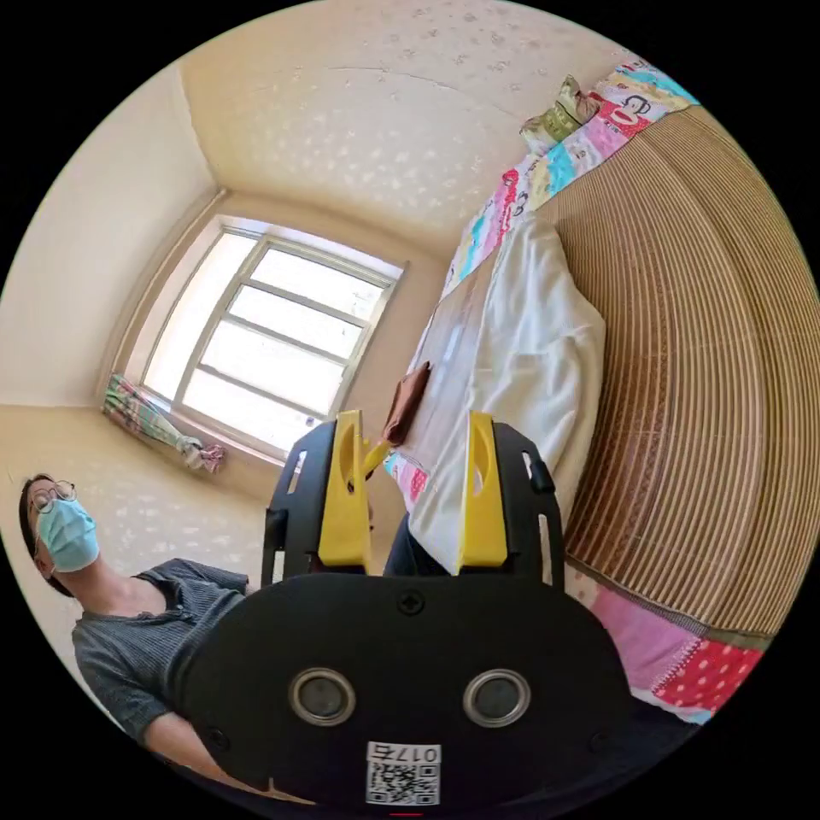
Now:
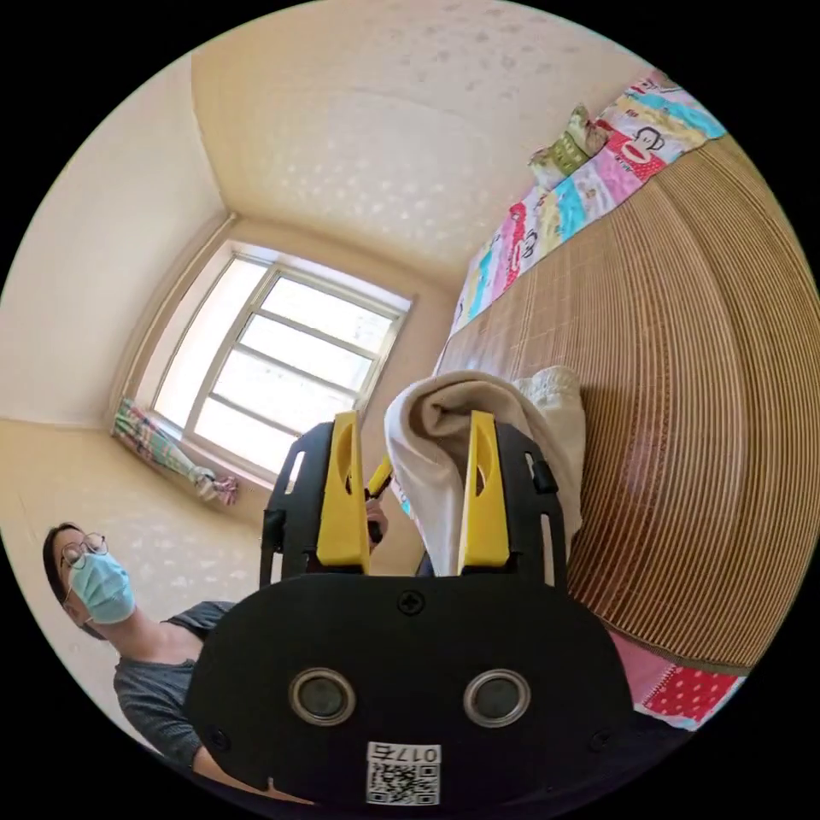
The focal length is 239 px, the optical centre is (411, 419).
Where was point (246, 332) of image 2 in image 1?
[235, 303]
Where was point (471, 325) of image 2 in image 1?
[461, 286]
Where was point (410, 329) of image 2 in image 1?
[401, 296]
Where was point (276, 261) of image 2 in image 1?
[266, 233]
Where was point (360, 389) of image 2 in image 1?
[349, 357]
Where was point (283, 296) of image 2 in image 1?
[272, 267]
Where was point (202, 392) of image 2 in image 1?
[190, 364]
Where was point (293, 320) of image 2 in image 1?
[282, 289]
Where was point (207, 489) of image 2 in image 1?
[194, 458]
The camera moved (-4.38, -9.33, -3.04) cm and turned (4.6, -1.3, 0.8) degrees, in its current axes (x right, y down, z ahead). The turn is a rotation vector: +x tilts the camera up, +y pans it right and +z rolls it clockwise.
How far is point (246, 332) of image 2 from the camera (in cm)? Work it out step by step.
In image 1: (235, 303)
Lens distortion: too large to triangulate
Estimated depth ≈ 178.2 cm
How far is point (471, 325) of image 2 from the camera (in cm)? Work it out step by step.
In image 1: (461, 286)
Lens distortion: too large to triangulate
Estimated depth ≈ 106.5 cm
